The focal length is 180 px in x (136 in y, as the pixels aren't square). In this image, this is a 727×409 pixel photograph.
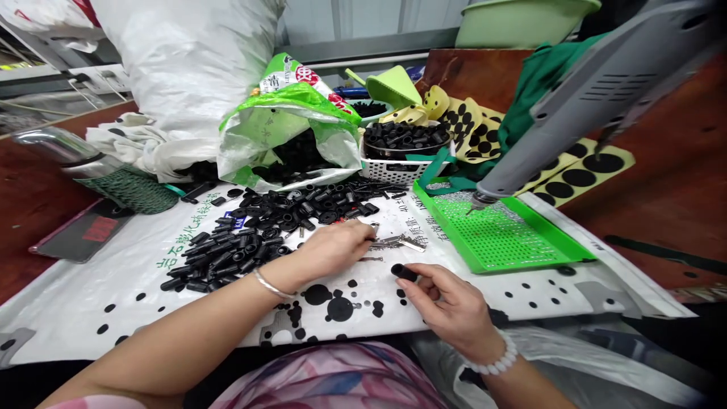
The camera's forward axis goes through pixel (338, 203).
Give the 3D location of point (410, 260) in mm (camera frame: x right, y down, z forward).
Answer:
(114, 119, 280)

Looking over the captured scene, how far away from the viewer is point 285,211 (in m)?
0.365

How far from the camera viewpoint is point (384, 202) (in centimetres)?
38.7

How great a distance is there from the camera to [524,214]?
307 millimetres

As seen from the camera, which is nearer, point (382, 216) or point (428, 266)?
point (428, 266)

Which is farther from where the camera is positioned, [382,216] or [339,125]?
[382,216]

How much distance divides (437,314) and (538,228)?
0.884ft

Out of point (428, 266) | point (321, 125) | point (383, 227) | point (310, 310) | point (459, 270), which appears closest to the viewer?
point (428, 266)

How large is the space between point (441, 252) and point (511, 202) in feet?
0.646

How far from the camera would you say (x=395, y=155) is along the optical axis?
436 millimetres

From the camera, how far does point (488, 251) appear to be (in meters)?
0.273

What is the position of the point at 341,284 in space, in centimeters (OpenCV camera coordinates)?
(0.5, 15.7, 25.9)

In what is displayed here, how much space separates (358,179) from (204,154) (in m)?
0.348

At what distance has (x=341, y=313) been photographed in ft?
0.751

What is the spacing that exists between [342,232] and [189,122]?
0.491m

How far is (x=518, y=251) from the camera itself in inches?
10.68

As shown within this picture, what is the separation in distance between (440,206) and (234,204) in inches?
18.25

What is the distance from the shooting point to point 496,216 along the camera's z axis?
0.321 meters

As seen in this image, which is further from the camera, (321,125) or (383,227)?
(383,227)

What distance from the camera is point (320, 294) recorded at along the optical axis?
248 mm

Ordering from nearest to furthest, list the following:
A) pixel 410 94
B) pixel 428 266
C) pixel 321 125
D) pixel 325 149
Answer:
pixel 428 266 → pixel 321 125 → pixel 325 149 → pixel 410 94

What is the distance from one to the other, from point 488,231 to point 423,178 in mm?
159

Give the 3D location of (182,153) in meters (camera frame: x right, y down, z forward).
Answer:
(-0.325, -0.138, 0.368)
